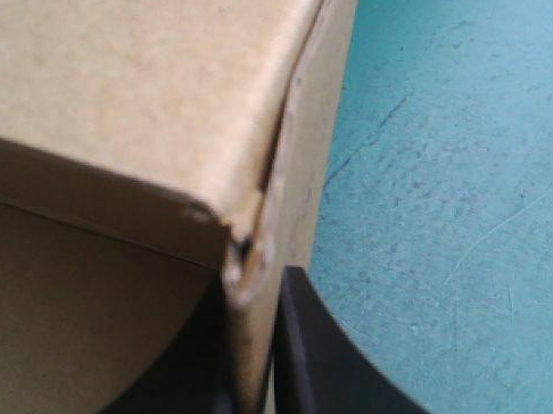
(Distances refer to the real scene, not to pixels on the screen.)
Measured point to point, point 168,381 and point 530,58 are 0.329 metres apart.
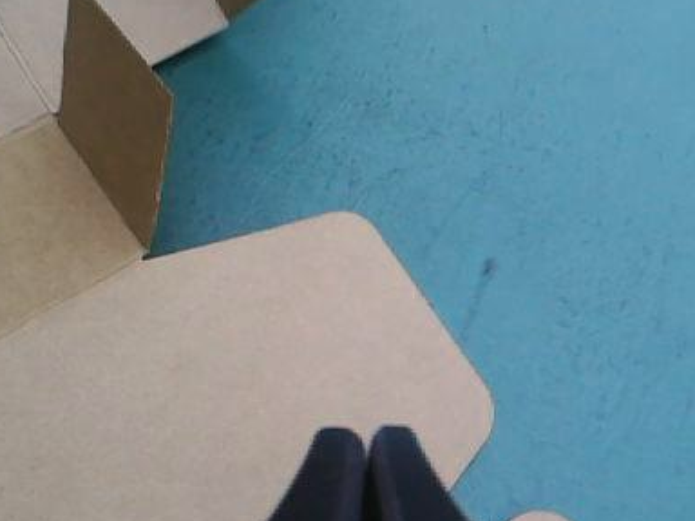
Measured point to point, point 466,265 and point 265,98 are 0.138 metres apart.
